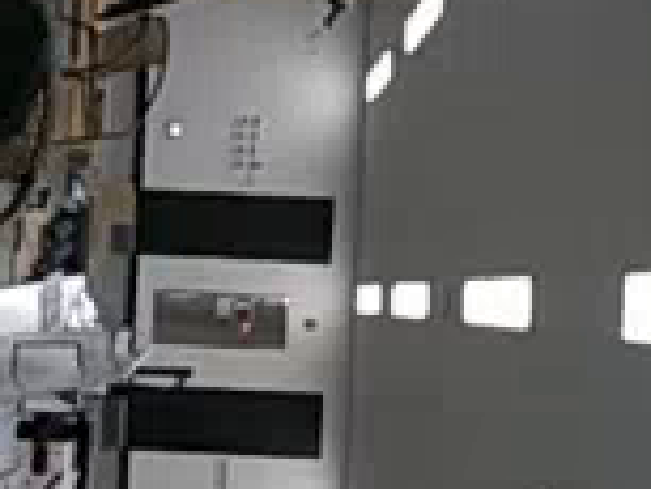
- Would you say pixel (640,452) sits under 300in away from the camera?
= Yep
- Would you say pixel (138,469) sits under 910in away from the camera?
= Yep
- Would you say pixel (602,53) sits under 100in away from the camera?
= Nope
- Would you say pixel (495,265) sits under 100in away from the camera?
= Nope
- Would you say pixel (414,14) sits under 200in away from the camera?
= Nope
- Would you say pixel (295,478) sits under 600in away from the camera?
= Yep
